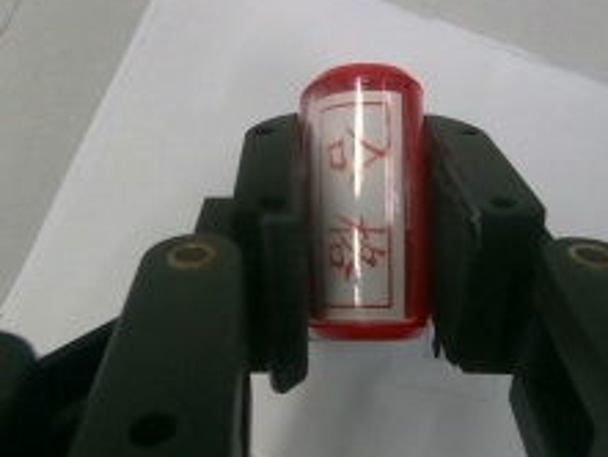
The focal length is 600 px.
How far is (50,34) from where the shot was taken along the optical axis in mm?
145

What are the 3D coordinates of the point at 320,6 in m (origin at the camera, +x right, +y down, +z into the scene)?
(0.004, -0.052, 0.139)

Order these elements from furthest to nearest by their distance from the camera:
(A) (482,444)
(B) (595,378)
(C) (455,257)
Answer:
(A) (482,444)
(C) (455,257)
(B) (595,378)

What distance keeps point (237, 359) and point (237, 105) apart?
0.276 feet

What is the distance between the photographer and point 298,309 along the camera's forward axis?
0.088 meters

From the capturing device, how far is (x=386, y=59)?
136 millimetres

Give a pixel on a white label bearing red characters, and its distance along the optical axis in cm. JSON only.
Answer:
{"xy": [361, 207], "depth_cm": 10.1}

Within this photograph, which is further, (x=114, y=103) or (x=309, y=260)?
(x=114, y=103)

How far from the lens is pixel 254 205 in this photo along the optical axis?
0.087 m

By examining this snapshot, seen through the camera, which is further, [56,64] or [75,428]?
[56,64]

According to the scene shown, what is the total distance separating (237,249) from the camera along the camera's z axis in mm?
83

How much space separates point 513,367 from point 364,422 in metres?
0.045

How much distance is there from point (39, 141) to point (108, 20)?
33 mm

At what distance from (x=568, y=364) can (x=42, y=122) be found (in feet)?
0.409

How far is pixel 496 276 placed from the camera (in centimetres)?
8.4

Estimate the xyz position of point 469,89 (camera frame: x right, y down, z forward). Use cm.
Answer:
(3.7, -3.1, 13.4)

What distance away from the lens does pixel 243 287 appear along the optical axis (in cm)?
7.6

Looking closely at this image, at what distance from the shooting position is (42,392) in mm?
68
